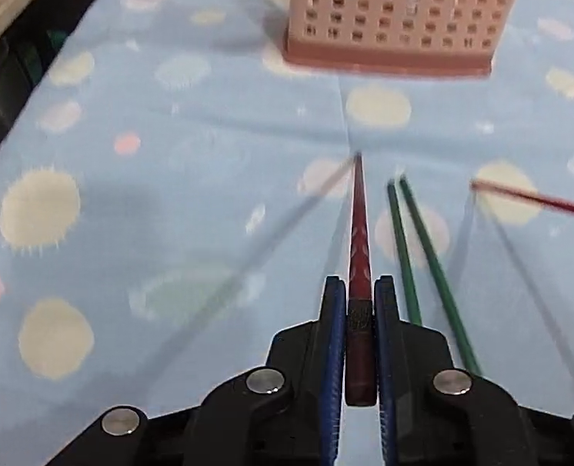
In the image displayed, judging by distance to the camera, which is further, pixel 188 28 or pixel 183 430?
pixel 188 28

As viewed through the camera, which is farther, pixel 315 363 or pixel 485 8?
pixel 485 8

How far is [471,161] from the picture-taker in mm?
316

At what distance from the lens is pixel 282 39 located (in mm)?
387

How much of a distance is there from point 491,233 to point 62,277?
0.27 metres

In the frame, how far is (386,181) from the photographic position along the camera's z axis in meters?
0.30

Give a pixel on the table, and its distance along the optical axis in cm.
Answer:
(205, 144), 31.6 cm

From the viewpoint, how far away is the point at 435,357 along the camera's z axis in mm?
86

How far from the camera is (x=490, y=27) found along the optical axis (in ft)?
1.11

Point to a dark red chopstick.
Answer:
(358, 237)

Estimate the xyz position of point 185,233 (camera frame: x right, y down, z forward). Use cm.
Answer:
(-6.0, 0.1, 27.8)

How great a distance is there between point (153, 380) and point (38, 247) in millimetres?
112

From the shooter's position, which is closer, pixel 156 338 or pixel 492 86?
pixel 156 338

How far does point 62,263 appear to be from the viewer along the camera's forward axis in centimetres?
26.2

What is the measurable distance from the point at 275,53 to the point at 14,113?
0.38 m

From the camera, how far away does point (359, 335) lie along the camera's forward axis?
105 millimetres

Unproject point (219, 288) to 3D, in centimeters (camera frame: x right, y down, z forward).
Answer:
(-3.7, 3.1, 26.0)

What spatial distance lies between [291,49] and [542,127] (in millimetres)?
218

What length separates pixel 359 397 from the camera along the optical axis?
0.10 m
